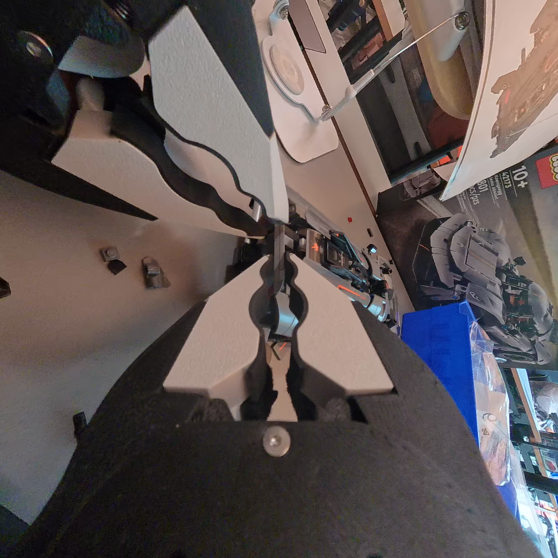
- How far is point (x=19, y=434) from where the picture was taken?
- around 108 millimetres
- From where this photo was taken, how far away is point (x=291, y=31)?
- around 352 millimetres
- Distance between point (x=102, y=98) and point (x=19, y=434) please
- around 150 millimetres
